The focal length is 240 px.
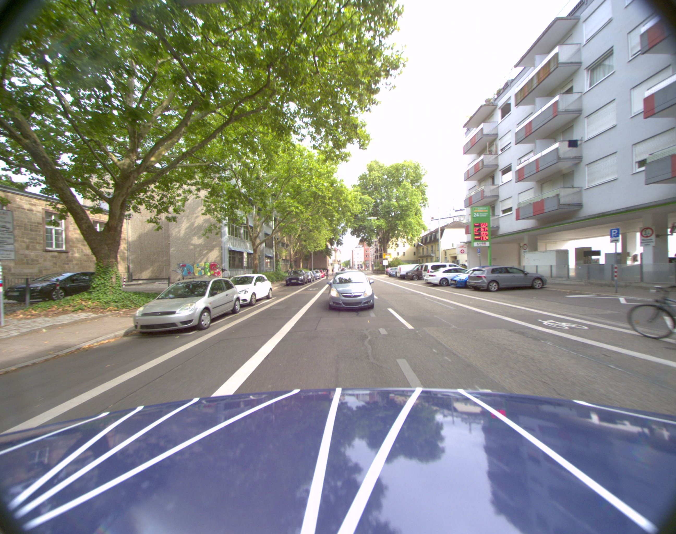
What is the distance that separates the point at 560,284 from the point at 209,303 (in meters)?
20.2

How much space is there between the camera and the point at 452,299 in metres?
11.6

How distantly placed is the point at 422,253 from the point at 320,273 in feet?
139

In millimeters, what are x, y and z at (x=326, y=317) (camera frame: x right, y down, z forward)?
(-414, 1626, 7976)

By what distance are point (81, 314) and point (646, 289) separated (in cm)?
2365

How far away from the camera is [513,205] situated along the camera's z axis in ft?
66.0

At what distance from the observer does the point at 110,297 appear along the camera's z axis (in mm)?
9229

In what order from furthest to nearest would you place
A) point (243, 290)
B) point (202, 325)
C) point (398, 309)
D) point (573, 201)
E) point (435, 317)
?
1. point (573, 201)
2. point (243, 290)
3. point (398, 309)
4. point (435, 317)
5. point (202, 325)

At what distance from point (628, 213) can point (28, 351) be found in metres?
22.5

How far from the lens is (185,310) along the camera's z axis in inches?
247

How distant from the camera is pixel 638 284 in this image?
1165 centimetres

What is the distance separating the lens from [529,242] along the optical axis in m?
19.6

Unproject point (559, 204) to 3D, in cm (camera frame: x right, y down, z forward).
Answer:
(1439, -428, 1552)

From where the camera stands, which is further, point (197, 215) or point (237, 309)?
point (197, 215)

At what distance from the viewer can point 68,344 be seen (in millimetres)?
5866

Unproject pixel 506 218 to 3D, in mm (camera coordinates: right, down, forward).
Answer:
(14672, -4495, 20858)

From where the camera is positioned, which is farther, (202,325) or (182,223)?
(182,223)

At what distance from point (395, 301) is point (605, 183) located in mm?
13380

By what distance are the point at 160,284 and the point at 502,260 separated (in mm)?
38084

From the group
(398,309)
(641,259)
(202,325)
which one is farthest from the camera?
(641,259)

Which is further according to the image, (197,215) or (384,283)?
(197,215)

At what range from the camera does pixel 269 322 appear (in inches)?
307

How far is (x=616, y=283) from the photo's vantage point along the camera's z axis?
41.2ft
